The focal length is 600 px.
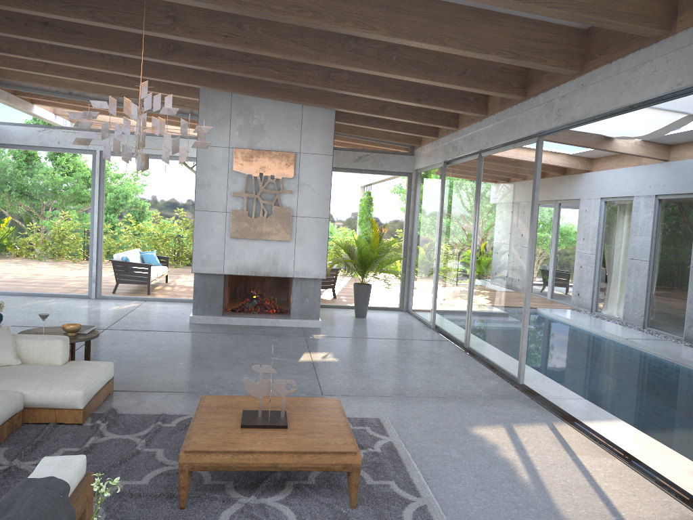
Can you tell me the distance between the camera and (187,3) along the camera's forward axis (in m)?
4.94

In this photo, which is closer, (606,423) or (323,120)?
(606,423)

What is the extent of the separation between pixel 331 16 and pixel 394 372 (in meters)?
3.86

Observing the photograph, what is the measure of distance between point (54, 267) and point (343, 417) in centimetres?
859

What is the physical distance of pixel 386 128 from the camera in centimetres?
976

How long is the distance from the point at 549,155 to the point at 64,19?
1031 cm

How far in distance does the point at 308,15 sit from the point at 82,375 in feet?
11.5

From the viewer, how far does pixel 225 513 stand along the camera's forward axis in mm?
3408

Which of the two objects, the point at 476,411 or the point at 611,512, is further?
the point at 476,411

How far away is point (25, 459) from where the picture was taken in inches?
156

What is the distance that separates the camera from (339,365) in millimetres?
7024

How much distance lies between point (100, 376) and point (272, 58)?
4220 millimetres

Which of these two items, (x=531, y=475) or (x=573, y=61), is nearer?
(x=531, y=475)

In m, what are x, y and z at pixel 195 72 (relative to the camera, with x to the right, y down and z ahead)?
(-2.09, -2.58, 8.28)

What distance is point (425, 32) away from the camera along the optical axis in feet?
16.8

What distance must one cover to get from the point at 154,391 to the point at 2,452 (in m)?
1.67

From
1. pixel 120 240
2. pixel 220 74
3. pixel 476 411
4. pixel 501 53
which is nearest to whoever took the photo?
pixel 501 53

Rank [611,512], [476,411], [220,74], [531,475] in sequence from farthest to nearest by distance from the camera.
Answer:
1. [220,74]
2. [476,411]
3. [531,475]
4. [611,512]

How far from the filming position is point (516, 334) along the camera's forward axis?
6817 millimetres

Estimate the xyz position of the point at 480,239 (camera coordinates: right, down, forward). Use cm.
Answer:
(181, -28, 815)

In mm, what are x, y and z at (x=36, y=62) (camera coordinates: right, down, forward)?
(-4648, -2962, 9010)

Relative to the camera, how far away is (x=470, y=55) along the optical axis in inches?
208

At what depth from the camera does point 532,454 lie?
4608mm
